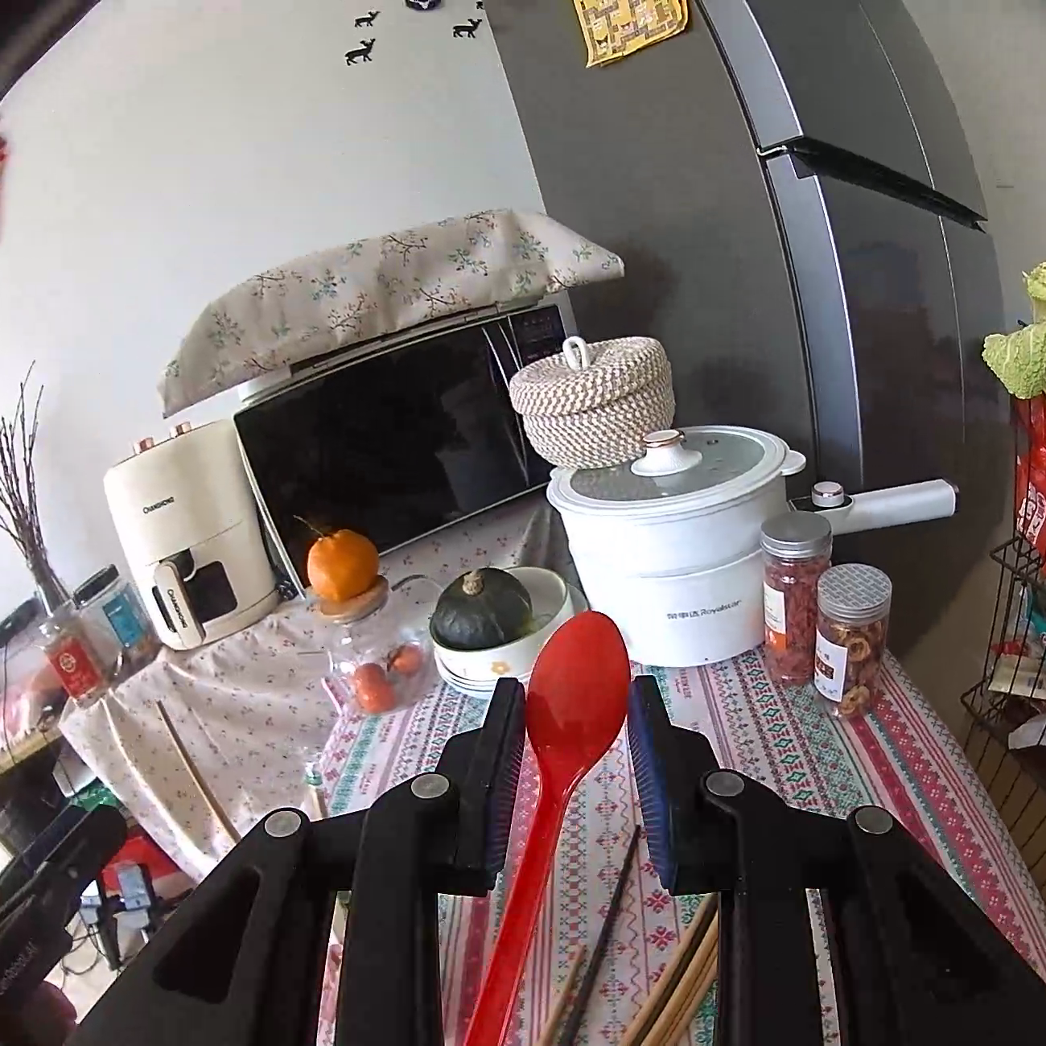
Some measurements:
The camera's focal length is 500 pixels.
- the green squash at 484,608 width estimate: 103 millimetres
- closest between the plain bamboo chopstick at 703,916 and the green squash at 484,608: the plain bamboo chopstick
